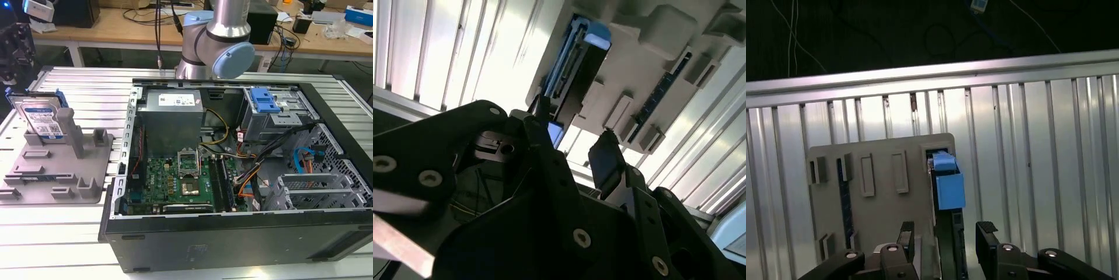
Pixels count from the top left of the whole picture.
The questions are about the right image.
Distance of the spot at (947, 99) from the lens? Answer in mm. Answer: Approx. 337 millimetres.
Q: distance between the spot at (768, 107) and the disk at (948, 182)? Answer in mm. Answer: Approx. 301 millimetres.
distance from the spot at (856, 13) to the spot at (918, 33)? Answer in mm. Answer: Approx. 326 millimetres.
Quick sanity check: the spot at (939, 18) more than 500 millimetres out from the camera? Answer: Yep.
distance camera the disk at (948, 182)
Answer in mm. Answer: Approx. 177 millimetres.
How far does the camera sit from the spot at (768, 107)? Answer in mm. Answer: Approx. 329 millimetres.
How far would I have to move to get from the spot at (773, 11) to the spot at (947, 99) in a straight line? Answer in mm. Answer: Approx. 1300 millimetres.
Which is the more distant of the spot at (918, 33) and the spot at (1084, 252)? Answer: The spot at (918, 33).
